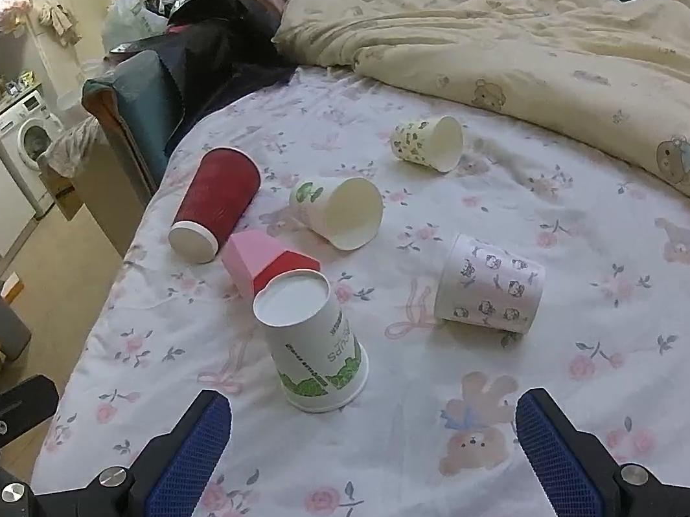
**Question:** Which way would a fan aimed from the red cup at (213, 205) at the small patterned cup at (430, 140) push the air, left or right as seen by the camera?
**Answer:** right

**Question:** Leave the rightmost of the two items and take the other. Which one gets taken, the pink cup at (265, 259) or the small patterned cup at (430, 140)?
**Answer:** the pink cup

